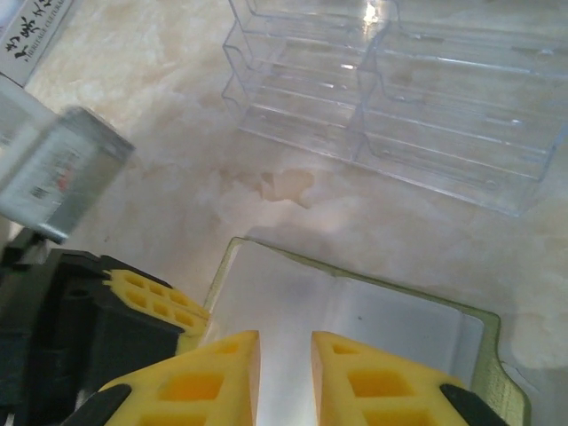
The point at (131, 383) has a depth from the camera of 6.4 cm.
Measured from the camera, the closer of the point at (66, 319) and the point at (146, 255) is the point at (66, 319).
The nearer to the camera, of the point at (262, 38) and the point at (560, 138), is the point at (560, 138).
